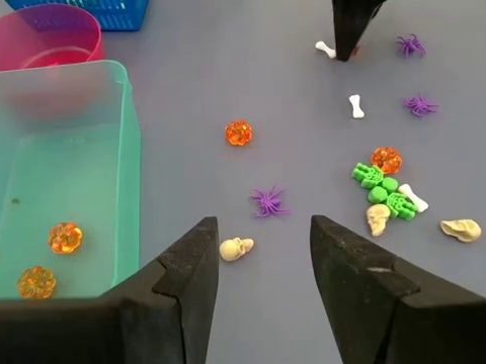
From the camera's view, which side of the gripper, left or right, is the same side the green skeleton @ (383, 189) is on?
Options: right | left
right
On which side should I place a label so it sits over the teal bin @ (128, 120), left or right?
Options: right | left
left
